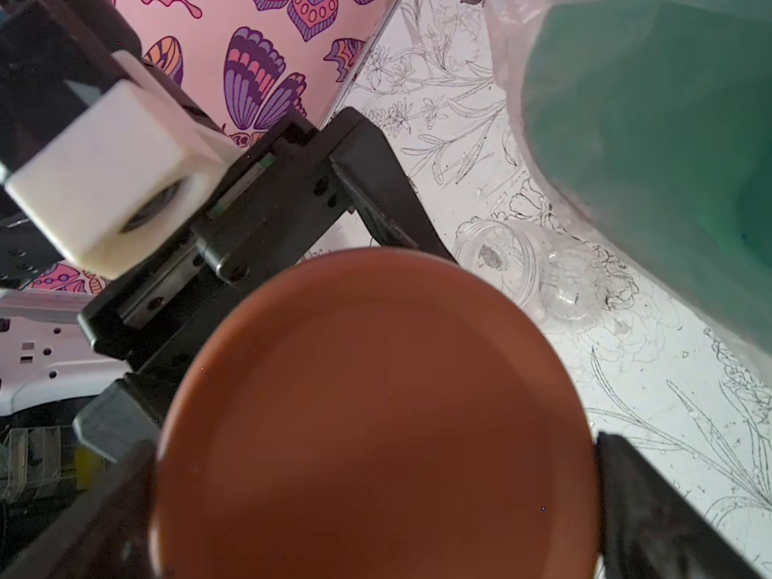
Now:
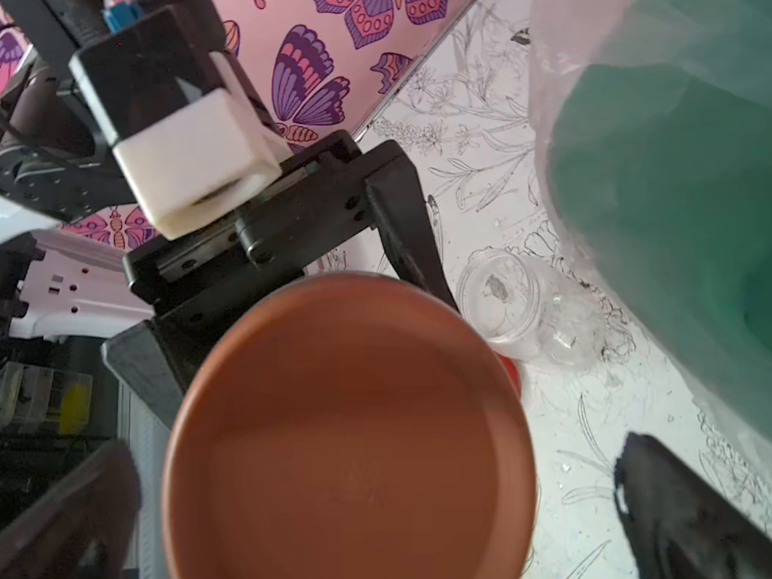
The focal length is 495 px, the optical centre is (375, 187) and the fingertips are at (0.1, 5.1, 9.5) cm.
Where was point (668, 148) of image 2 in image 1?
[645, 81]
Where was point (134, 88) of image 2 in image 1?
[14, 106]
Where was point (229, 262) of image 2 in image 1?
[201, 289]
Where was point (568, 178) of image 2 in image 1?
[547, 131]
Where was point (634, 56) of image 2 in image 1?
out of view
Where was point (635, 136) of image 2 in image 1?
[610, 74]
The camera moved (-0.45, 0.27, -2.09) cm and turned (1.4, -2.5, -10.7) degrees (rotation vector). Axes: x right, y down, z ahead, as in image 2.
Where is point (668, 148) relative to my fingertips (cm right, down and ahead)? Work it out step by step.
Same point in image 1: (645, 81)
Lens distortion: small
Corrected for the turn = (645, 81) rotated by (-1.4, 2.5, 10.7) degrees = (687, 146)
Disparity in x = 687 − 668 = 19 px
Pixels from centre = 687 − 375 = 312 px
Depth = (focal length × move right − pixels from centre × move ahead) ÷ disparity = (495 × (-0.45) − 312 × (-2.09)) ÷ 19 = (-222.75 − (-652.08)) ÷ 19 = 429.33 ÷ 19 = 22.6 cm
Right of the camera = (x − centre x) × depth ÷ focal length = (668 − 375) × 22.6 ÷ 495 = 13.4 cm
Down from the camera = (y − centre y) × depth ÷ focal length = (148 − 187) × 22.6 ÷ 495 = -1.8 cm
From the fingertips = (right, down, depth) − fingertips = (13.4, -1.8, 22.6) − (0.1, 5.1, 9.5) = (13.3, -6.9, 13.1) cm
Between the fingers? no
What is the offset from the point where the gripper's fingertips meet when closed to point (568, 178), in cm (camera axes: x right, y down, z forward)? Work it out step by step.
Same point in image 1: (547, 131)
Lens distortion: small
Corrected for the turn = (547, 131) rotated by (-1.4, 2.5, 10.7) degrees = (578, 178)
Disparity in x = 578 − 568 = 10 px
Pixels from centre = 578 − 375 = 203 px
Depth = (focal length × move right − pixels from centre × move ahead) ÷ disparity = (495 × (-0.45) − 203 × (-2.09)) ÷ 10 = (-222.75 − (-424.27)) ÷ 10 = 201.52 ÷ 10 = 20.2 cm
Right of the camera = (x − centre x) × depth ÷ focal length = (568 − 375) × 20.2 ÷ 495 = 7.9 cm
Down from the camera = (y − centre y) × depth ÷ focal length = (178 − 187) × 20.2 ÷ 495 = -0.4 cm
From the fingertips = (right, down, depth) − fingertips = (7.9, -0.4, 20.2) − (0.1, 5.1, 9.5) = (7.8, -5.5, 10.7) cm
Between the fingers? no
